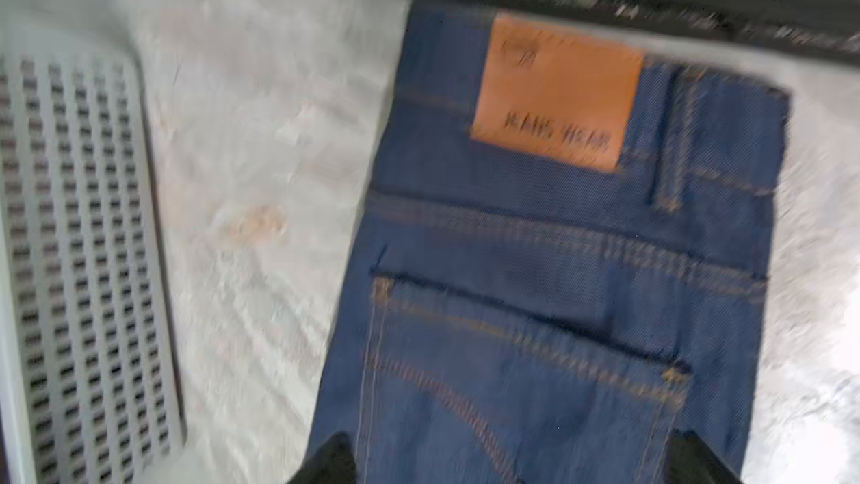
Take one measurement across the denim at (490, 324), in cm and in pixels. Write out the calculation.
Actual size ≈ 22.4 cm
Edges: (341, 295), (755, 377)
Size in the image = √((755 - 341)² + (377 - 295)²) = 422 px
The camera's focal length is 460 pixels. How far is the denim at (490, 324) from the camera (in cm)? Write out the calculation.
Distance = focal length × actual size / size in the image = 460 × 22.4 / 422 = 24.4 cm
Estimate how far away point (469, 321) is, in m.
0.255
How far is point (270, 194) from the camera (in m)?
0.295
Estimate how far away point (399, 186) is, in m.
0.267
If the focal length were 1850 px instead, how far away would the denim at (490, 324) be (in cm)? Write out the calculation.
Distance = focal length × actual size / size in the image = 1850 × 22.4 / 422 = 98.2 cm
